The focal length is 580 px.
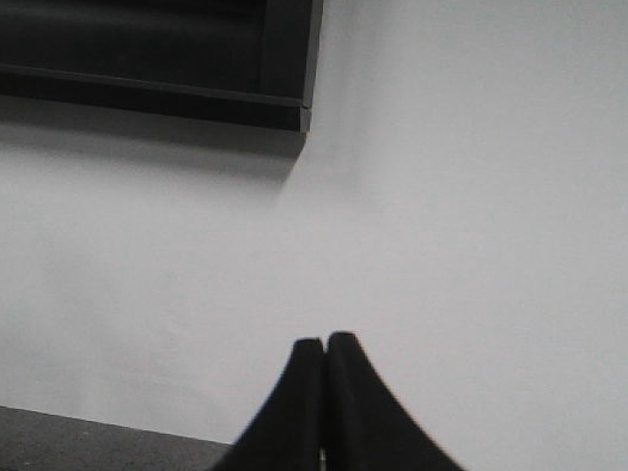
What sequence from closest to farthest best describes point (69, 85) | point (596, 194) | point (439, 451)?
point (439, 451) < point (69, 85) < point (596, 194)

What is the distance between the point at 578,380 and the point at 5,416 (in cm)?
55.6

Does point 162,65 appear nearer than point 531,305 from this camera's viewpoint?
Yes

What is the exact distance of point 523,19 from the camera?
0.505 m

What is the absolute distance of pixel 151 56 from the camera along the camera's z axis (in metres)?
0.496

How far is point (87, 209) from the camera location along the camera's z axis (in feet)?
1.859

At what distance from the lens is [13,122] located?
1.832ft

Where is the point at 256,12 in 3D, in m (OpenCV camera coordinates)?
(-0.048, -0.187, 0.490)

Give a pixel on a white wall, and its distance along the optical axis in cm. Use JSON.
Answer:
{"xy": [479, 184], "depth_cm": 53.5}

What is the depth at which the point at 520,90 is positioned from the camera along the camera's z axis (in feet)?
1.694

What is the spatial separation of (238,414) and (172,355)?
8.7 cm

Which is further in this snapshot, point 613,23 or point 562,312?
point 562,312

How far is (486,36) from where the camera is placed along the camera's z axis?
0.510 m

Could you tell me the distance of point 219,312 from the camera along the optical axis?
57.4 cm

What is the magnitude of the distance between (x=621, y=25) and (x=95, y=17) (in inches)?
17.82

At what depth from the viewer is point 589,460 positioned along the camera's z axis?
57.3 centimetres

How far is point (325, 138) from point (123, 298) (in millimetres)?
250

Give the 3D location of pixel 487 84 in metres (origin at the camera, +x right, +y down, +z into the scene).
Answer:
(0.155, -0.135, 0.518)
